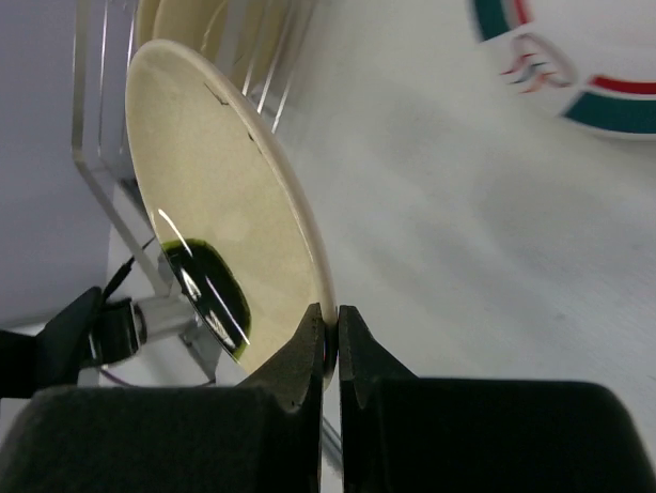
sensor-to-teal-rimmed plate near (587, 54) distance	22 centimeters
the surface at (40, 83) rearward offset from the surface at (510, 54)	36 centimeters
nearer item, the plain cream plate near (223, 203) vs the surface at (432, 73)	The plain cream plate near (223, 203)
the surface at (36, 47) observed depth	57 centimeters
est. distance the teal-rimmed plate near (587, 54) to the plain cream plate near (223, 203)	21 centimeters
